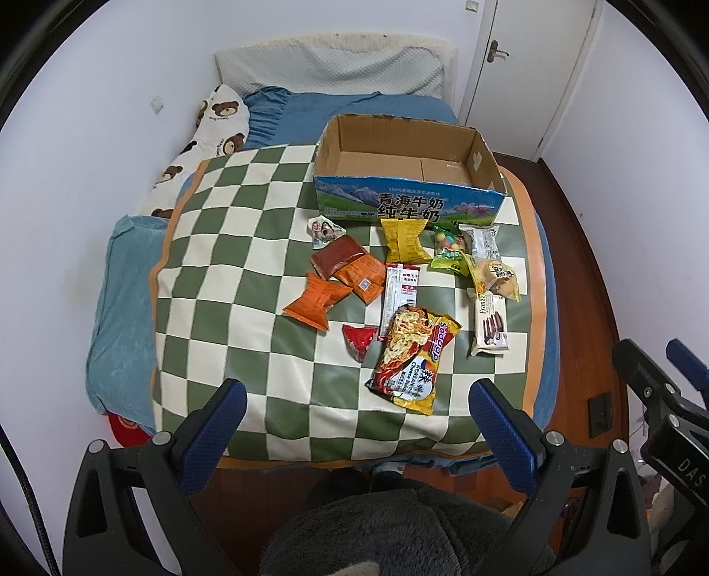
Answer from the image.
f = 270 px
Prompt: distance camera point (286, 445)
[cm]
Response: 32.4 centimeters

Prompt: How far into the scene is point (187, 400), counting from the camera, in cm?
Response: 31.6 centimeters

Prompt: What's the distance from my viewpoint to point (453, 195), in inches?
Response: 11.9 inches

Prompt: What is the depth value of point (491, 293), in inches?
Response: 13.9 inches

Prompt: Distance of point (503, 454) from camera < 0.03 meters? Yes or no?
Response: no

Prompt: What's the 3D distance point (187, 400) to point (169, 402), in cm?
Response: 3.8 centimeters

